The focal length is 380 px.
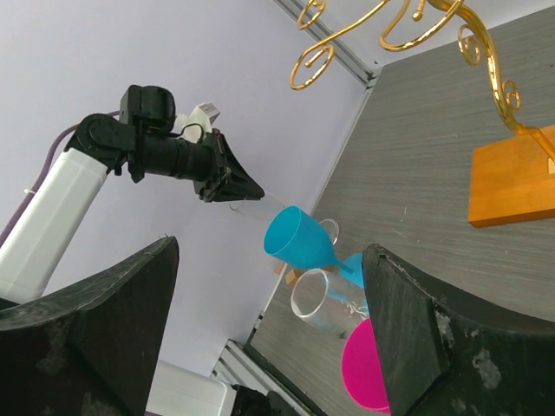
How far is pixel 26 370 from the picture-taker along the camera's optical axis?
0.060 m

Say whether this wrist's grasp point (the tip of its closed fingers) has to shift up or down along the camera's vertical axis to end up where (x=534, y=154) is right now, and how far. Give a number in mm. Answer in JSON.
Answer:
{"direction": "up", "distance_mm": 84}

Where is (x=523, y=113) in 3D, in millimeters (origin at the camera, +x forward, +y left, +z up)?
(528, -347, 133)

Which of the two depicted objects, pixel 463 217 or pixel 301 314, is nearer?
pixel 301 314

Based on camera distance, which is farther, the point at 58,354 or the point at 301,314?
the point at 301,314

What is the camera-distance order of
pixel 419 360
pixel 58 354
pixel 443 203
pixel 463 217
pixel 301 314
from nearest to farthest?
pixel 58 354 → pixel 419 360 → pixel 301 314 → pixel 463 217 → pixel 443 203

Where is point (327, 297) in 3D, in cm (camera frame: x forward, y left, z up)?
(40.0, -5.3, -9.6)

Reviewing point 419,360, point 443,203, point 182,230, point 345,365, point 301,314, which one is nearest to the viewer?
point 419,360

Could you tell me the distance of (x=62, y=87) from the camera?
646mm

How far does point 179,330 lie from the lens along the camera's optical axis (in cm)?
78.0

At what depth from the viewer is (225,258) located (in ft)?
2.690

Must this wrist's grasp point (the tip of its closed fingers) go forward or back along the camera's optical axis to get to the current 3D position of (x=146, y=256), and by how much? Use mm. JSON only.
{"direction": "back", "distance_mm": 28}

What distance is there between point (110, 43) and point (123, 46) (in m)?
0.022

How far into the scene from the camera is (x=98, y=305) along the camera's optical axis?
8.4cm

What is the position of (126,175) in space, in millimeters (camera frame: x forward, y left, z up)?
(706, 287, 61)

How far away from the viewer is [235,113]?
2.656 ft

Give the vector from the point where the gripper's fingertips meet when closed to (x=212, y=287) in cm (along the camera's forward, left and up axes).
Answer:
(66.1, 13.6, -15.5)

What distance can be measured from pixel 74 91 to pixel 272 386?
62.5cm

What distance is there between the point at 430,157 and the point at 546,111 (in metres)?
0.172

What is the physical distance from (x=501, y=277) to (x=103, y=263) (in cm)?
64.8

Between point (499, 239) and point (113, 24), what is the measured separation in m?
0.720

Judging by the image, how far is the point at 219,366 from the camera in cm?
81.1

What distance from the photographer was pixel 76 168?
1.424 ft

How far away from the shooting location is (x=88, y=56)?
66.2 centimetres

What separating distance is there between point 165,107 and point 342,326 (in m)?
0.374

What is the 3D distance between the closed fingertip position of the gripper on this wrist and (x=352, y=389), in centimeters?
24.8

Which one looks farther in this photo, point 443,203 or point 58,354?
point 443,203
